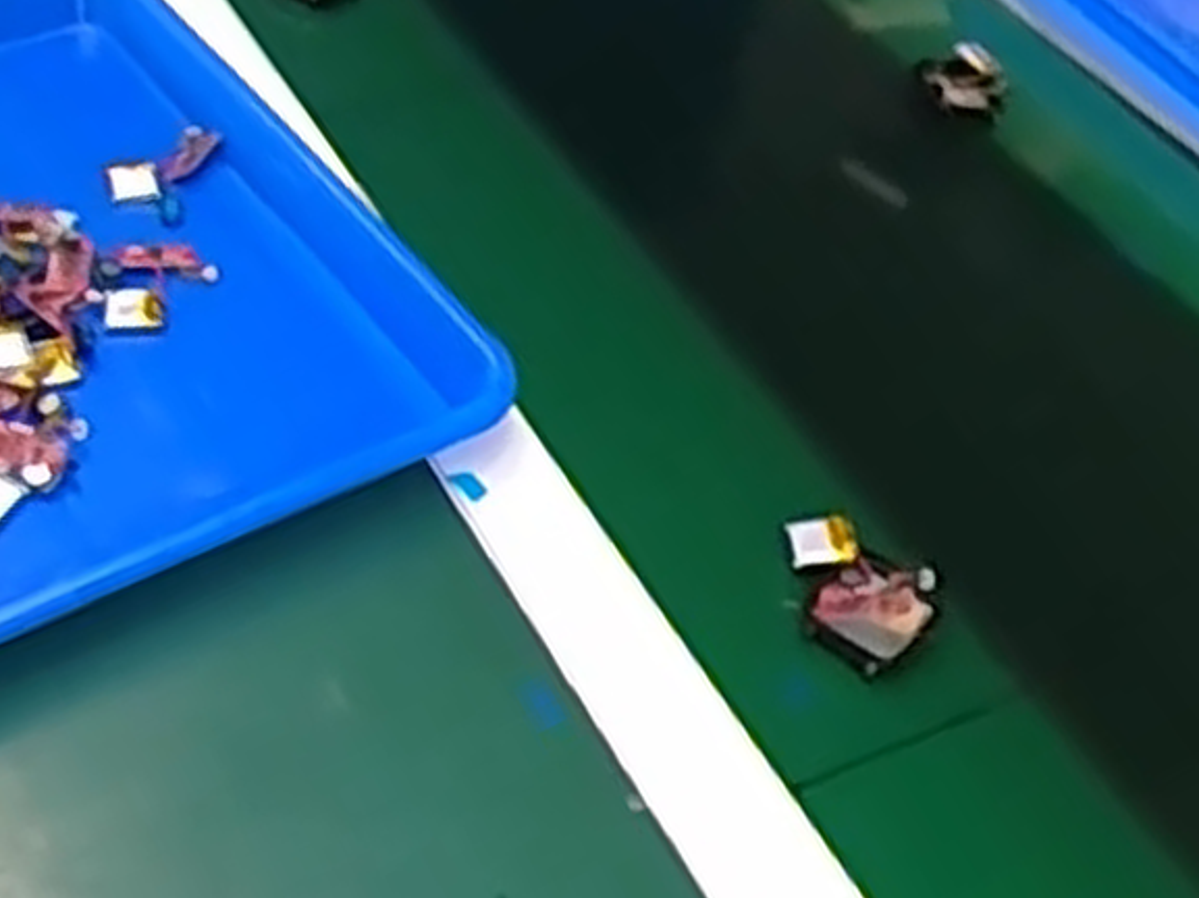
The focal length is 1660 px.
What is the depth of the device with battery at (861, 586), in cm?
55.1
